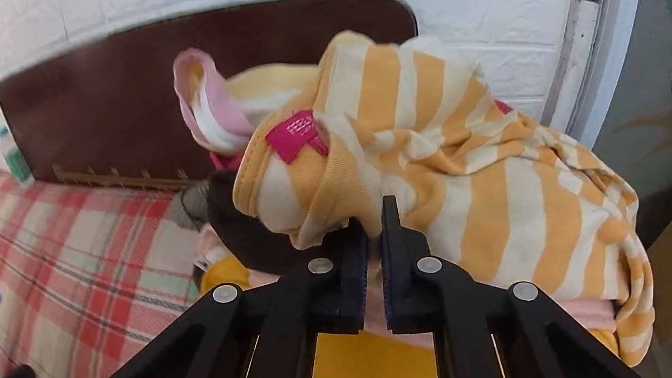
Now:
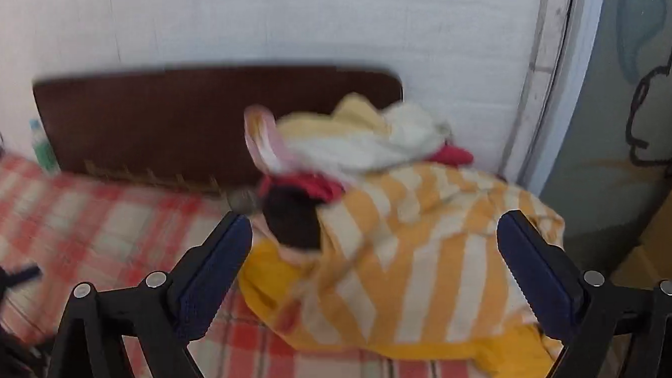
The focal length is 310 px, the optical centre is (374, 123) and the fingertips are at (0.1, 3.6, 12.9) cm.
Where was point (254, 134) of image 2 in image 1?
[191, 95]
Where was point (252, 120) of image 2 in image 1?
[189, 75]
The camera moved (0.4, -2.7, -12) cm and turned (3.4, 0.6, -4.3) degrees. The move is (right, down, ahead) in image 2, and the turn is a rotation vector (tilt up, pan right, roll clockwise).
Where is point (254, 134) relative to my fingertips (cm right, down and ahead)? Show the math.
In image 1: (191, 95)
Lens distortion: too large to triangulate
Depth ~ 27.3 cm
Right of the camera ~ -11.2 cm
Down from the camera ~ 1.1 cm
From the fingertips = (right, down, depth) - fingertips = (-11.2, 1.1, 27.3) - (0.1, 3.6, 12.9) = (-11.3, -2.5, 14.4) cm
If I closed now, would that point be between the fingertips? no
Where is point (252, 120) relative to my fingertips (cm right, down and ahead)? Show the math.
In image 1: (189, 75)
Lens distortion: too large to triangulate
Depth ~ 27.9 cm
Right of the camera ~ -11.7 cm
Down from the camera ~ -0.2 cm
From the fingertips = (right, down, depth) - fingertips = (-11.7, -0.2, 27.9) - (0.1, 3.6, 12.9) = (-11.8, -3.8, 15.0) cm
If I closed now, would that point be between the fingertips? no
